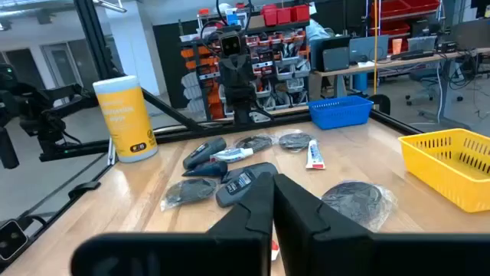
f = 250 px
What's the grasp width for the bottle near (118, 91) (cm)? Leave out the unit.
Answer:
9.8
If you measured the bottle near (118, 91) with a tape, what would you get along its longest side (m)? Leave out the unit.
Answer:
0.208
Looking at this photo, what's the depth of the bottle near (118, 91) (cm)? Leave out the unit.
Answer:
58.4
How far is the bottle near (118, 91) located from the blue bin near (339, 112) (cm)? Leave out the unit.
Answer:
55.1
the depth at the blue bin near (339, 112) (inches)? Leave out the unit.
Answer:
25.7
